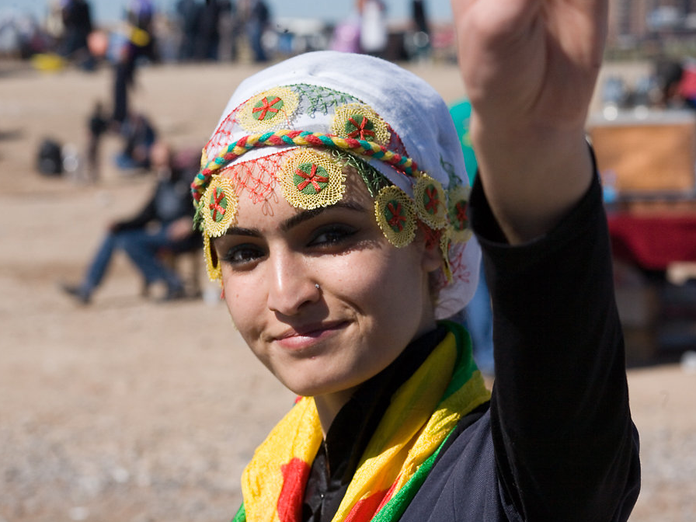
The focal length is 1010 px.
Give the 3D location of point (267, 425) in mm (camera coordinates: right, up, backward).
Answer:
(-509, -1040, -6402)

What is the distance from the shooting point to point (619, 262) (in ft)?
23.6

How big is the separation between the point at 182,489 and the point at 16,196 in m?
12.3

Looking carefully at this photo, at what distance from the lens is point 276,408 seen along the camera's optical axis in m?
6.75

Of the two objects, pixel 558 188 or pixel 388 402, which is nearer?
pixel 558 188

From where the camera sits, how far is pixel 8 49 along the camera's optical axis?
31450 millimetres

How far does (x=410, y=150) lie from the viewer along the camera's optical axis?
5.28ft

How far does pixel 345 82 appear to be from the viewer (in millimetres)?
1632

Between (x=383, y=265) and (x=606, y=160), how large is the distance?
6.03 metres

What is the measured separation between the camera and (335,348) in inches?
59.6

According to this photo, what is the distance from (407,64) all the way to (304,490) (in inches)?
928

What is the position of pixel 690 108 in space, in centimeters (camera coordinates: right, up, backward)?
(306, 137, -903)

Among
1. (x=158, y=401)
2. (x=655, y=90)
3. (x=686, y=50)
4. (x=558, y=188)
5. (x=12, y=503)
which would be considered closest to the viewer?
(x=558, y=188)

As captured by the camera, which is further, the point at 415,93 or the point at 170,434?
the point at 170,434

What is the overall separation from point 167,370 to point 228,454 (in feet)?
6.47

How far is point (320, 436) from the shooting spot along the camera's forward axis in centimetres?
178

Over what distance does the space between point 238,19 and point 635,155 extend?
2156 centimetres

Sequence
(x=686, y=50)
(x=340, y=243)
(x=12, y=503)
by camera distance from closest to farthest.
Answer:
(x=340, y=243) → (x=12, y=503) → (x=686, y=50)

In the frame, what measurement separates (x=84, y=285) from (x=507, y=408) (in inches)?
368

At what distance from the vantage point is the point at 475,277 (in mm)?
1808

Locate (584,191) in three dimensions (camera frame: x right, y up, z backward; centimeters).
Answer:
(25, 7, -106)

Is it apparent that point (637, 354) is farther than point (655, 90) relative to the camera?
No

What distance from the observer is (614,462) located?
1166 millimetres
